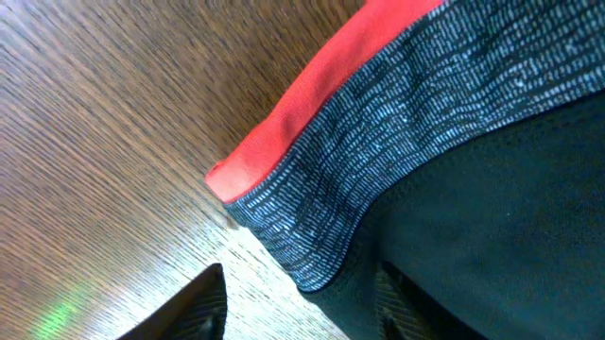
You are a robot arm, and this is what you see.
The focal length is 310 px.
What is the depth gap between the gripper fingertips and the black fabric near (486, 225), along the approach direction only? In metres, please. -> 0.013 m in the pointing direction.
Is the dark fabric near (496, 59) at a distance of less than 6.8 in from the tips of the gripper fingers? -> yes
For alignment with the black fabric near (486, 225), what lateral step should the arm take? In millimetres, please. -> Close to 62 mm right.
